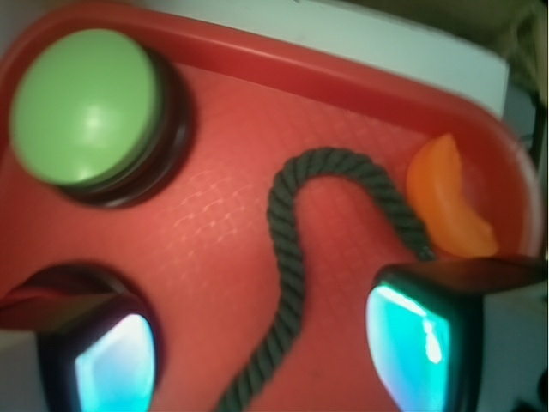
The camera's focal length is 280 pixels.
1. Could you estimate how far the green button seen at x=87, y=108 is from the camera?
11.4cm
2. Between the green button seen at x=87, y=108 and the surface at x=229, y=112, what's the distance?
6.5cm
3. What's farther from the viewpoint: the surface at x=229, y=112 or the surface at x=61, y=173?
The surface at x=229, y=112
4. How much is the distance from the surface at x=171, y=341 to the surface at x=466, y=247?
14.7cm
